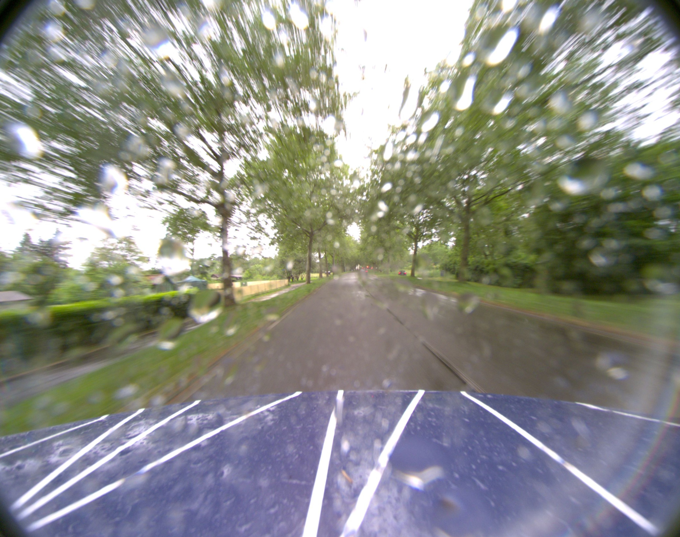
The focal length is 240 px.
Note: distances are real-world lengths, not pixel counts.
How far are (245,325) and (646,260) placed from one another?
25556 millimetres

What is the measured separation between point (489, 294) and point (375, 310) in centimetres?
589

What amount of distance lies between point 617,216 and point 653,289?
20.7ft

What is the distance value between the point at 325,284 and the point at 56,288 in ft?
94.4

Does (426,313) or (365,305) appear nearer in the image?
(426,313)

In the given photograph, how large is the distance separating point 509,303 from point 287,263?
1966 inches

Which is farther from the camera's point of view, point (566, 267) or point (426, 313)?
point (566, 267)

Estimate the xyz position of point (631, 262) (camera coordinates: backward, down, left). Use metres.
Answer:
(-15.35, -0.53, -18.66)

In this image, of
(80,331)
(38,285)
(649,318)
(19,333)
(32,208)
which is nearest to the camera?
(649,318)

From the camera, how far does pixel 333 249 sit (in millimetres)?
63535

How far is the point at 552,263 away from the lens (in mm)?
20794

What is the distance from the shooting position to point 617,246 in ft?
48.5

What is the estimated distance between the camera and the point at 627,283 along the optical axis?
15441 millimetres

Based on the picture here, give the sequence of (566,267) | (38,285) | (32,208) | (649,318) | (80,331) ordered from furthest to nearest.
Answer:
(38,285)
(566,267)
(80,331)
(32,208)
(649,318)

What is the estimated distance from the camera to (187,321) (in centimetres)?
1496

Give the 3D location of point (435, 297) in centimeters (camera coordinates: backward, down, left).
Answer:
(-1190, 134, -467)

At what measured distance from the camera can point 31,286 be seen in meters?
27.2

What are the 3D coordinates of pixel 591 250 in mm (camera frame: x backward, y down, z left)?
(-14433, -1275, -15152)

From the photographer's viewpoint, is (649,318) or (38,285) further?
(38,285)

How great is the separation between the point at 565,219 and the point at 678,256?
5.90 metres

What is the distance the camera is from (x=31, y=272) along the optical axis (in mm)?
27785

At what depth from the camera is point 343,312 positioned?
8929 mm

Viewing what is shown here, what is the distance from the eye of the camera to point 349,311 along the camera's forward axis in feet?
29.6
